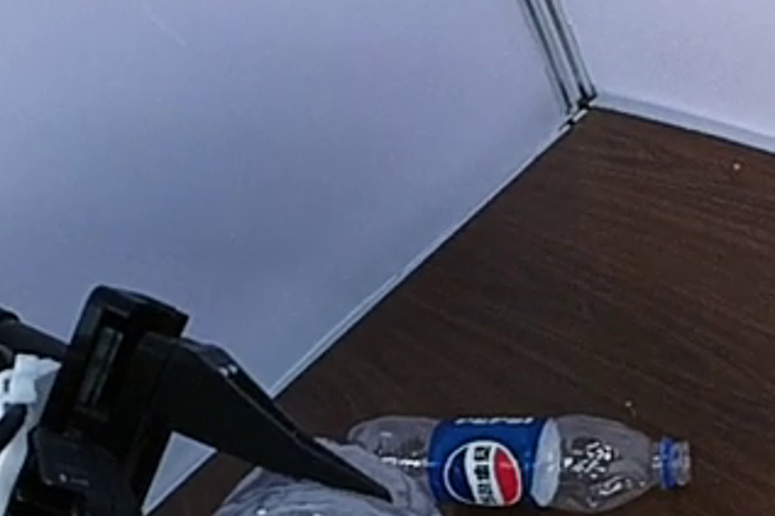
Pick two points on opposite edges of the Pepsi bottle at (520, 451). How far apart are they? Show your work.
Physical size ≈ 5.4 cm
Edges: (520, 419), (520, 504)
Size in pixels = 504 - 419 = 85 px
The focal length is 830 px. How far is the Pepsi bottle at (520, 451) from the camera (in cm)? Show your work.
Distance = focal length · physical size / size in pixels = 830 · 5.4 / 85 = 52.7 cm
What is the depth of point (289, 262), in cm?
76.3
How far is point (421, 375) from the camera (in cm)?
67.2
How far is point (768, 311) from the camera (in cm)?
53.9
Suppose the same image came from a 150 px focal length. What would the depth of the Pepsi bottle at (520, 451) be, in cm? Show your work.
Distance = focal length · physical size / size in pixels = 150 · 5.4 / 85 = 9.5 cm
